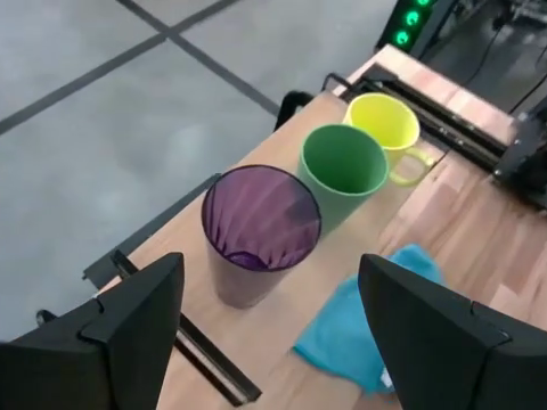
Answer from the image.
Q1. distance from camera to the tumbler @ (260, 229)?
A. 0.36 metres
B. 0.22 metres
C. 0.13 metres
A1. A. 0.36 metres

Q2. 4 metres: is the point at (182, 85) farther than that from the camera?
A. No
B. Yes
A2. A. No

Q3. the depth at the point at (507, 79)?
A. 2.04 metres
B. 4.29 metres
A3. A. 2.04 metres

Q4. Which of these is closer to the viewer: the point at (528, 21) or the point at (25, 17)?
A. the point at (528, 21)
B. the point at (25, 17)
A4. B. the point at (25, 17)

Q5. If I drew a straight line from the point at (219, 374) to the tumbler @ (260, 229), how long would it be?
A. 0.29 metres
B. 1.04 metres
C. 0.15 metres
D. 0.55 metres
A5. C. 0.15 metres

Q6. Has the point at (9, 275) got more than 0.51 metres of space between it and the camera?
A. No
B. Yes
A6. B. Yes

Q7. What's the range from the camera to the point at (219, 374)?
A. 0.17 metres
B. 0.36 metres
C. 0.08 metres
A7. B. 0.36 metres

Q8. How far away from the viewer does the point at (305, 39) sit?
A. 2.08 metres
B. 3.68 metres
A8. A. 2.08 metres

